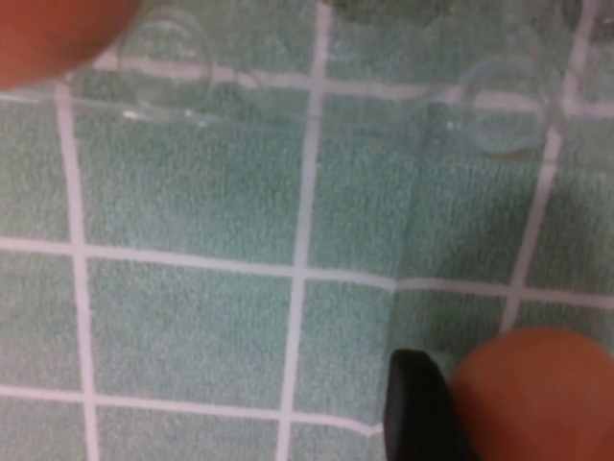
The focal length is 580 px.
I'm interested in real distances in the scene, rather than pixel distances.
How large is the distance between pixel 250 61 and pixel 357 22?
0.02 meters

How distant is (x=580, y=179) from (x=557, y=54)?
2.7cm

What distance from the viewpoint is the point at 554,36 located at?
0.11 meters

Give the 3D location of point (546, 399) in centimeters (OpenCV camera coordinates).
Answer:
(4.4, 2.8, 10.7)

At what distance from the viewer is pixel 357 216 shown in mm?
123

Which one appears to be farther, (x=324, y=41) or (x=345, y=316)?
(x=345, y=316)

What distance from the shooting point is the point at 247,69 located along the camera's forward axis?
0.11 meters

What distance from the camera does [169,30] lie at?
0.355 feet

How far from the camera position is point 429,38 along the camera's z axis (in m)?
0.11

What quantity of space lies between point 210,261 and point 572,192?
0.08 meters

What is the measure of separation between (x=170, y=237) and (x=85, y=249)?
0.74 inches

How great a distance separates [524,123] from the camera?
0.381 ft

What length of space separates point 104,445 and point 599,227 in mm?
129

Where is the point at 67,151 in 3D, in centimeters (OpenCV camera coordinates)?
(-4.8, -1.9, 11.8)

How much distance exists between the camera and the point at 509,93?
0.373 ft

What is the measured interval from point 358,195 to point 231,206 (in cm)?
2.7

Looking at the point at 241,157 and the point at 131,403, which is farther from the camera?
the point at 131,403

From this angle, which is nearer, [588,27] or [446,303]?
[588,27]

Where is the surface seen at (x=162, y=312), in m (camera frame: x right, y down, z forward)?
(-0.033, 0.016, 0.133)

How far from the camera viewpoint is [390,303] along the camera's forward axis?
0.433ft

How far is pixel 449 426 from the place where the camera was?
0.285 ft
